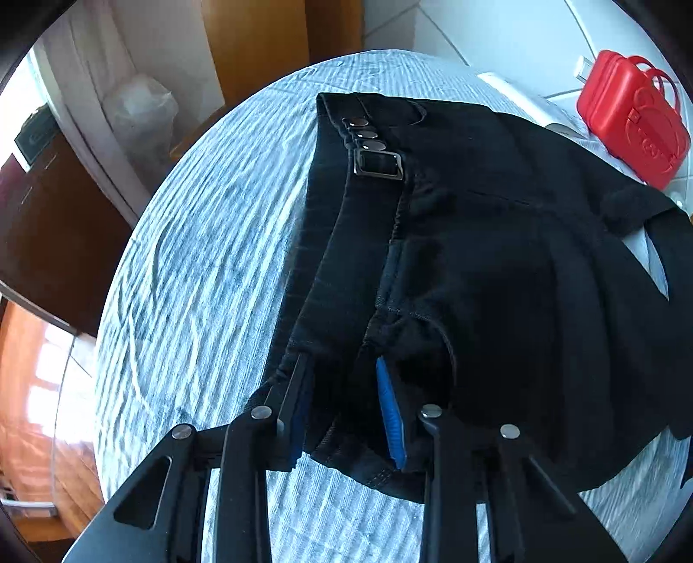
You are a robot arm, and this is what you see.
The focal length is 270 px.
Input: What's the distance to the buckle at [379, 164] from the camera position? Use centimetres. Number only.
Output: 17.0
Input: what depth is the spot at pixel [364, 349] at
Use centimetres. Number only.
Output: 12.4
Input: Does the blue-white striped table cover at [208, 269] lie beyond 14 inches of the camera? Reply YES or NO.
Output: NO
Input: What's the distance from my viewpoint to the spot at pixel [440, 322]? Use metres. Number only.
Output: 0.127
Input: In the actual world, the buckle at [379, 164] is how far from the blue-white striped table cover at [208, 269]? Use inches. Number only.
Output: 5.4
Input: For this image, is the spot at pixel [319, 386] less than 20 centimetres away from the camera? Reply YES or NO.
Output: YES
